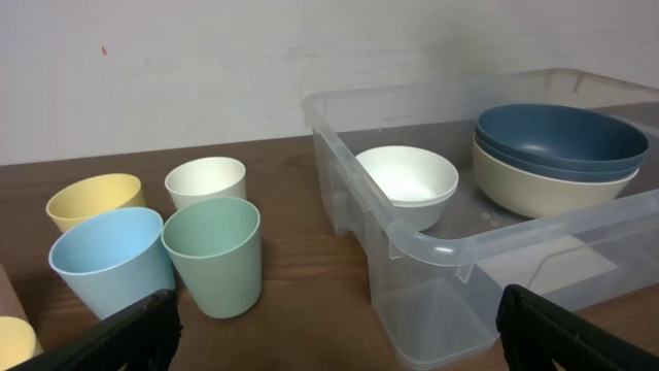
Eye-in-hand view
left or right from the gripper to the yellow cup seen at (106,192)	left
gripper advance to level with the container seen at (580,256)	0.105 m
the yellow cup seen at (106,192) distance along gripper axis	0.229 m
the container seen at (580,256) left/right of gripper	right
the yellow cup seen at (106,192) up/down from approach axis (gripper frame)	down: 0.082 m
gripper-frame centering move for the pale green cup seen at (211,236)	left: 0.111 m / down: 0.106 m
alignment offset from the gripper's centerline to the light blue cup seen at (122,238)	left: 0.184 m / down: 0.097 m
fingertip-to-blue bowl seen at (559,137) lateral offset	right: 0.291 m
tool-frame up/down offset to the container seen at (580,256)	down: 0.065 m
